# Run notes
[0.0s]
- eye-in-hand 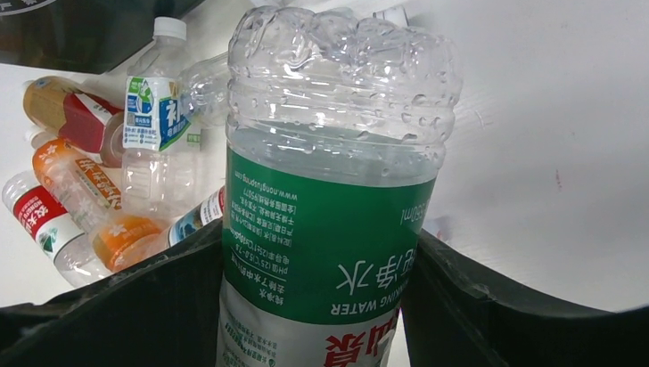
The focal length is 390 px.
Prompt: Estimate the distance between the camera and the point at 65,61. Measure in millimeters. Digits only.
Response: 396

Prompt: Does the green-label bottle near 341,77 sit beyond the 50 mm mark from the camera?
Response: yes

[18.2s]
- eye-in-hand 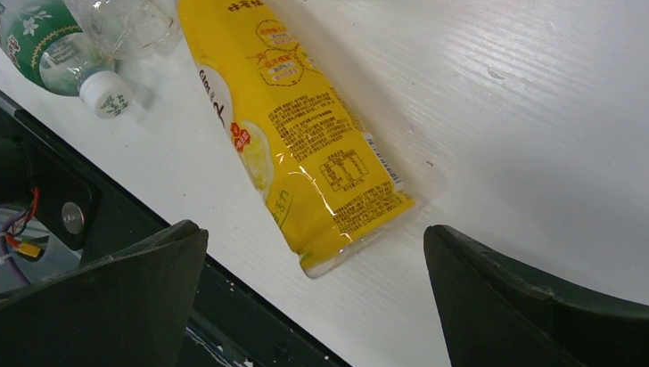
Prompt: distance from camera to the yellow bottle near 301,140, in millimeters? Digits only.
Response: 178

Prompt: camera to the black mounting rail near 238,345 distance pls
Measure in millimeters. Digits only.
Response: 298

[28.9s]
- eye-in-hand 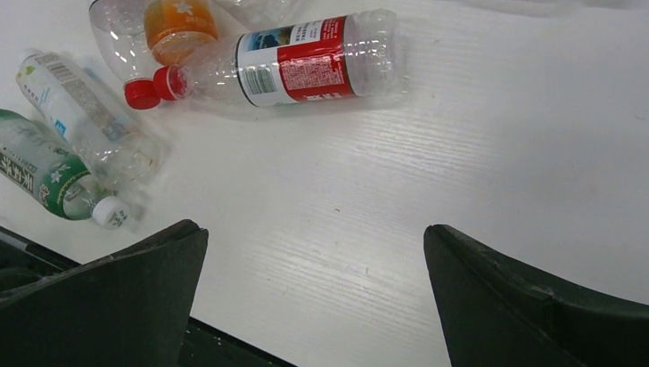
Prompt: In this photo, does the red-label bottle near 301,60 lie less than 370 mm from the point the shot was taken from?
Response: yes

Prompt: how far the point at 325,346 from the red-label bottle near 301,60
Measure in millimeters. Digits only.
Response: 240

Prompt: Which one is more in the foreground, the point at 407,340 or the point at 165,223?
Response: point at 407,340

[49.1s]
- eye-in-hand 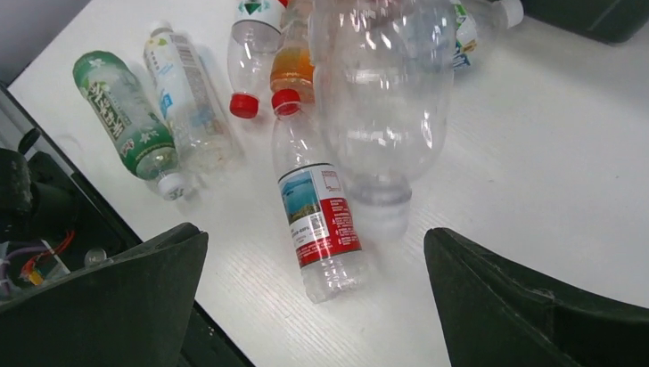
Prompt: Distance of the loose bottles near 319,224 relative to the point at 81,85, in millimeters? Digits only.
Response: 353

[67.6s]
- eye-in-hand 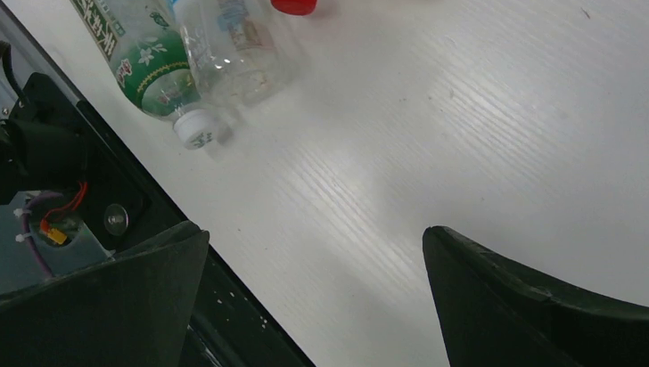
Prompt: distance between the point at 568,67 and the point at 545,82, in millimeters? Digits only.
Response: 15

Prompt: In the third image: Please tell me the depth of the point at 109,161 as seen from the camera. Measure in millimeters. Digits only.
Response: 354

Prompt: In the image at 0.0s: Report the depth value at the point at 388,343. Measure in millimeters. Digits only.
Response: 115

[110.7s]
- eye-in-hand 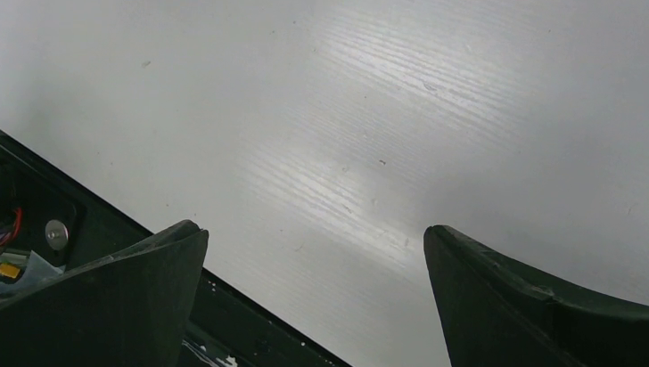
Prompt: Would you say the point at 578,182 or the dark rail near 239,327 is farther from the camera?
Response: dark rail near 239,327

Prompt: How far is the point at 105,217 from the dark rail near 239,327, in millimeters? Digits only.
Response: 160

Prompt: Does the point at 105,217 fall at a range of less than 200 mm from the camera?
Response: no

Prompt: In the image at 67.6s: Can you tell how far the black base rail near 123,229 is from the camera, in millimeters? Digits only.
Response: 354

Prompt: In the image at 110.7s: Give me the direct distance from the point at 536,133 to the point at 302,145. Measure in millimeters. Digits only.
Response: 151

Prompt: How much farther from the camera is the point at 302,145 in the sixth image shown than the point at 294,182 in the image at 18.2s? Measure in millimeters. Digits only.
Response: 103

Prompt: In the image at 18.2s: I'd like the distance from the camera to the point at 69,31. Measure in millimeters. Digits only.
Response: 259

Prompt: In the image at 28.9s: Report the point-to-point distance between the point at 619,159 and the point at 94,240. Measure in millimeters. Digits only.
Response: 502

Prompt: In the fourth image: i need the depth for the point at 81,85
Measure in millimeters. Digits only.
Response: 467

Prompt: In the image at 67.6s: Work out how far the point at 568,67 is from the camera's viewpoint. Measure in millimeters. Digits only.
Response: 237

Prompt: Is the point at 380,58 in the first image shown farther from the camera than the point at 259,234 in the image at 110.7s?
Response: no

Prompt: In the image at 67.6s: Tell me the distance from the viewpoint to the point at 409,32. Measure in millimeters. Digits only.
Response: 269

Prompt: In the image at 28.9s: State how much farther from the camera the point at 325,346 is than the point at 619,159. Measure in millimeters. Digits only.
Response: 62

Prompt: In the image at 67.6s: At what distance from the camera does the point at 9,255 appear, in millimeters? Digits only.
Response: 422

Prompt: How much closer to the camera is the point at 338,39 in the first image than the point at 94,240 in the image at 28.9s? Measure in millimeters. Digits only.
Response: 330

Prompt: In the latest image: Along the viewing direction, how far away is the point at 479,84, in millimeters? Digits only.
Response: 238

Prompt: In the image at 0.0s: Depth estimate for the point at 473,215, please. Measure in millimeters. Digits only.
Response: 316

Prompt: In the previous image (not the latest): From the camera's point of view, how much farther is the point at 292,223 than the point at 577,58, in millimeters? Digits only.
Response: 69

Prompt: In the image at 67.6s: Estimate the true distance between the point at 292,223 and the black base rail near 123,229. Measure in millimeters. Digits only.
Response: 170

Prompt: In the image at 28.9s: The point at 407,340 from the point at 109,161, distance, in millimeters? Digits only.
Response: 309

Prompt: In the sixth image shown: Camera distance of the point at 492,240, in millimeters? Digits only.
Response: 243

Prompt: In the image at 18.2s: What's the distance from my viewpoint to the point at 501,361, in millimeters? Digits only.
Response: 88

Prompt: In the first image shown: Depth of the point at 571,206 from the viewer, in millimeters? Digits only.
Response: 290

